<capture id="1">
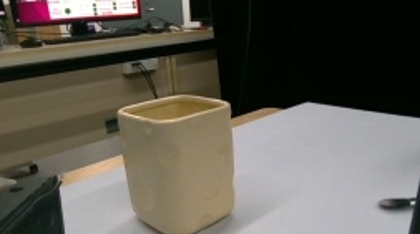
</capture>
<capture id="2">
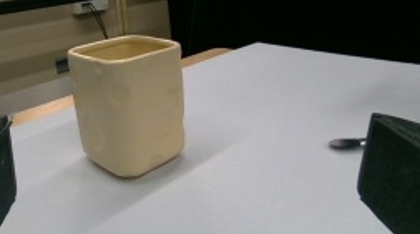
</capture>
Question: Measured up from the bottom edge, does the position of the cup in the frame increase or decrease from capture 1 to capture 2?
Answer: Increase

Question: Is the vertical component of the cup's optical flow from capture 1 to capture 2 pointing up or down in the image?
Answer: Up

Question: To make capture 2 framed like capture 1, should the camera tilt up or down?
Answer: Up

